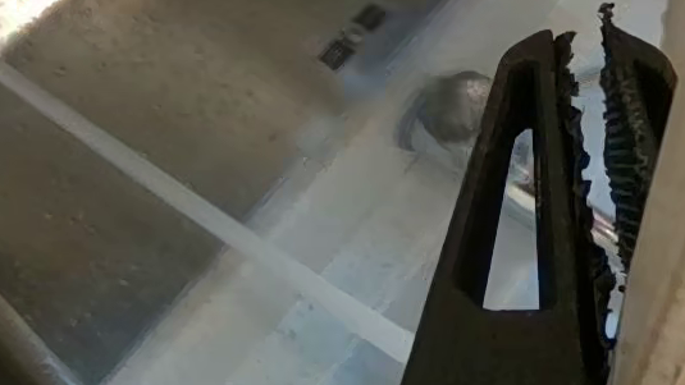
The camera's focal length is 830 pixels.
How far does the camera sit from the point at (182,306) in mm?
475 mm.

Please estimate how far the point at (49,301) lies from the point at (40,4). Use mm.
181 mm.

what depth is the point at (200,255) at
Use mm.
483 mm.

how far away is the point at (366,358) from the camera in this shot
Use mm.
530 mm.

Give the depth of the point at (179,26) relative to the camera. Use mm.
526 mm.

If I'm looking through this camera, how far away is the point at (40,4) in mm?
536 mm.

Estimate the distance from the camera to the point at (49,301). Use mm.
486 mm.

